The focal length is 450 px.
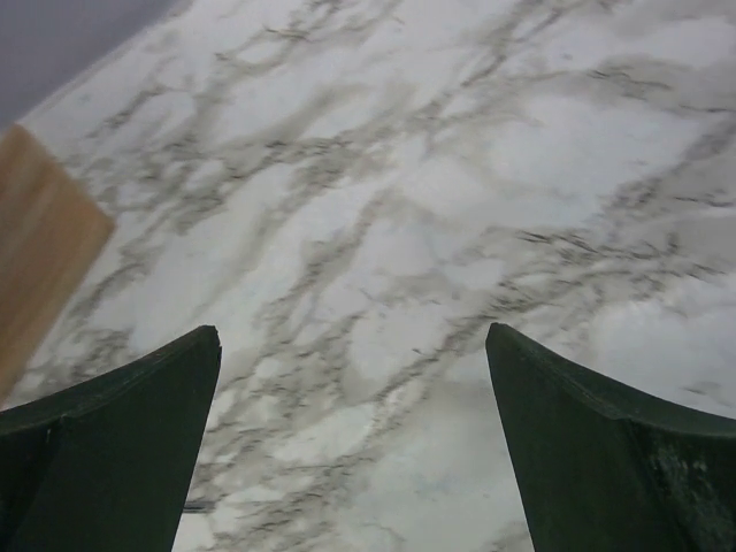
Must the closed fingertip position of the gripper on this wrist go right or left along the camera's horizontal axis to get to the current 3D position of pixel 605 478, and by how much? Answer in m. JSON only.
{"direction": "right", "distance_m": 0.046}

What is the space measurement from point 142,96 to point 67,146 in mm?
104

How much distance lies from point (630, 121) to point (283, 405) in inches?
10.44

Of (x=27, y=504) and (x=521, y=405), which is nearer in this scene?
(x=27, y=504)

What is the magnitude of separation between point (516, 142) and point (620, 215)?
73mm

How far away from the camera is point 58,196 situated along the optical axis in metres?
0.418

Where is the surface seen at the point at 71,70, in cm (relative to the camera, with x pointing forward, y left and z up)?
(47.2, 31.6, 22.0)

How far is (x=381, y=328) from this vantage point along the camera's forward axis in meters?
0.277

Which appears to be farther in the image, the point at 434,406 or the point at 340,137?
the point at 340,137

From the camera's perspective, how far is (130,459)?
0.309 feet

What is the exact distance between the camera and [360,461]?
0.866 feet

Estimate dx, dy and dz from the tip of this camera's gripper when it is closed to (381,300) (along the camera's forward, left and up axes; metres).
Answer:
(0.132, -0.012, 0.006)

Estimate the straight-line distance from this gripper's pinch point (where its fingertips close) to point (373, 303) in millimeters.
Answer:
134

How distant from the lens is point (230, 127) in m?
0.367

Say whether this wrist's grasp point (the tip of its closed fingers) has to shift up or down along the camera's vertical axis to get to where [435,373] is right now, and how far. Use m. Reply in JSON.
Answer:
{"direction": "down", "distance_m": 0.034}

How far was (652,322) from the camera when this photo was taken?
0.725 feet

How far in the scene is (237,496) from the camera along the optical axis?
29.1 centimetres

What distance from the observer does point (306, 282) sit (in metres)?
0.306

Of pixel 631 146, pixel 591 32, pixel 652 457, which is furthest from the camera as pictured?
pixel 591 32

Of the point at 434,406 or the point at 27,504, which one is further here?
the point at 434,406

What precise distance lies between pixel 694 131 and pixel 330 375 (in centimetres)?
24.3

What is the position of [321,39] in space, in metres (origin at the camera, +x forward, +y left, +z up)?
(0.348, 0.039, 0.185)

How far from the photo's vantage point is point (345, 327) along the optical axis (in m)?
0.287

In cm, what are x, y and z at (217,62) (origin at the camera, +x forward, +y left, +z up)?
(39.1, 13.4, 18.8)

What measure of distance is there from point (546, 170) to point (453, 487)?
0.183m

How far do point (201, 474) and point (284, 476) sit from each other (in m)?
0.067

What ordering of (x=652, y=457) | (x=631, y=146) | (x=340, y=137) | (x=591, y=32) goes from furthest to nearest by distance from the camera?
(x=340, y=137) > (x=591, y=32) > (x=631, y=146) > (x=652, y=457)
